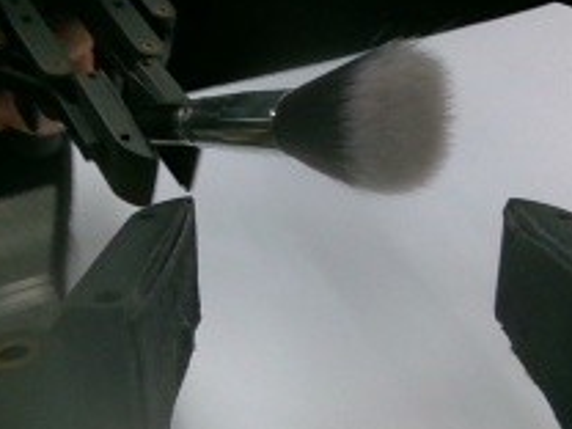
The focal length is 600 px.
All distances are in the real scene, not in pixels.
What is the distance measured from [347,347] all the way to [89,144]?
166 millimetres

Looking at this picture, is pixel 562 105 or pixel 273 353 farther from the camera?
pixel 562 105

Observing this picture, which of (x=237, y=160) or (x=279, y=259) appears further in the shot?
(x=237, y=160)

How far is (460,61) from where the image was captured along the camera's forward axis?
524 millimetres

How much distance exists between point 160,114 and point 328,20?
113.2cm

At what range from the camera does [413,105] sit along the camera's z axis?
0.096 meters

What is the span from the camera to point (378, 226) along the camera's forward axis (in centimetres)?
35.9

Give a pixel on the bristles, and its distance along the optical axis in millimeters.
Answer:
(369,116), 96 millimeters

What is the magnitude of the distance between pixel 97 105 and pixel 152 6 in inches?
2.33

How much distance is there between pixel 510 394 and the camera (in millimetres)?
255

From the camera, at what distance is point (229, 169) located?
435 mm

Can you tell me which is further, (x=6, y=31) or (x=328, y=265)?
(x=328, y=265)

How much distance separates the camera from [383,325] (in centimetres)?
29.6

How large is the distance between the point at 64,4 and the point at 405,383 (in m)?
0.211

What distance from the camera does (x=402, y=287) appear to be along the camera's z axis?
0.316 meters

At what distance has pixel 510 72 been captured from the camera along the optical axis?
19.46 inches

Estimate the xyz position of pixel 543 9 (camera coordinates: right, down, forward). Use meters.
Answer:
(0.259, -0.207, 0.591)

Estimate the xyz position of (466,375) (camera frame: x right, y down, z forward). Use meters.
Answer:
(0.081, 0.072, 0.266)
